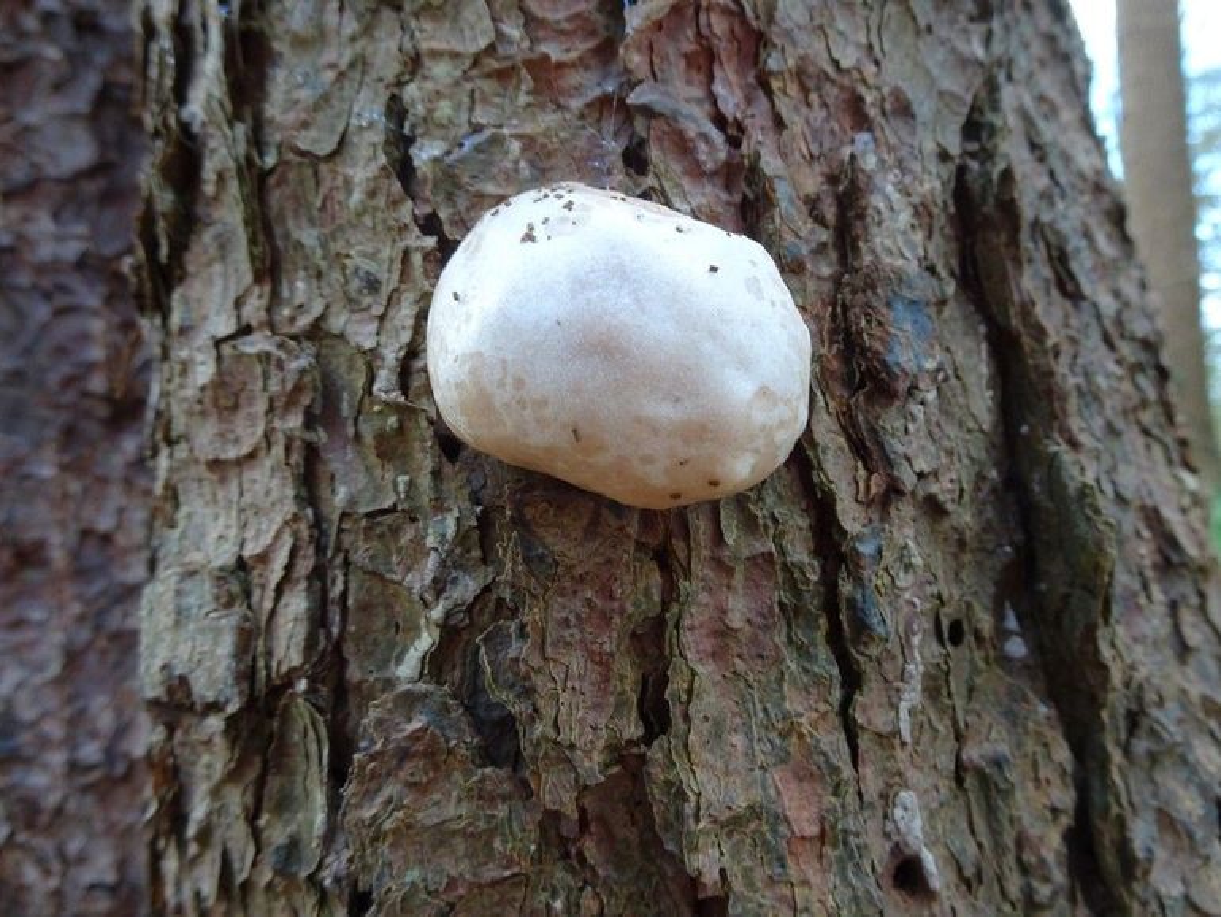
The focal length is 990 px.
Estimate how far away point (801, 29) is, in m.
0.21
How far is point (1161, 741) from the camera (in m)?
0.21
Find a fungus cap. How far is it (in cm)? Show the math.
Position in the image: (620, 349)
Edge pixels: (436, 289), (807, 406)
Size in pixels = sqrt((807 - 436)^2 + (406 - 289)^2) = 389 px
Real size ≈ 6.3 cm
Distance from the camera = focal length * real size / size in pixels = 990 * 6.3 / 389 = 16.0 cm
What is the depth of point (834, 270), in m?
0.20
